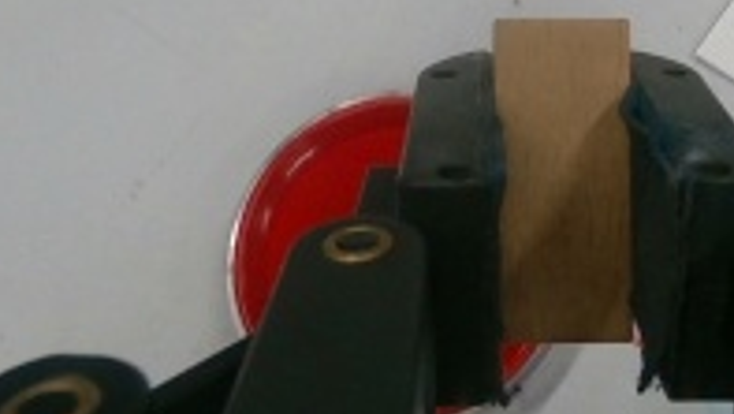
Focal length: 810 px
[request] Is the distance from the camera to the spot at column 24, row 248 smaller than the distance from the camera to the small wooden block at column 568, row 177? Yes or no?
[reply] no
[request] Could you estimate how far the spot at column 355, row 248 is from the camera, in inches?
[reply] approximately 3.1in
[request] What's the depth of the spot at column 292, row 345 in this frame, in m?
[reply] approximately 0.066m
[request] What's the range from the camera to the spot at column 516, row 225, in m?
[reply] approximately 0.097m
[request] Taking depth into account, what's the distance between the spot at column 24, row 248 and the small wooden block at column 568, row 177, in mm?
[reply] approximately 167mm
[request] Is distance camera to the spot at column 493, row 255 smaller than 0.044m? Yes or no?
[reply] no
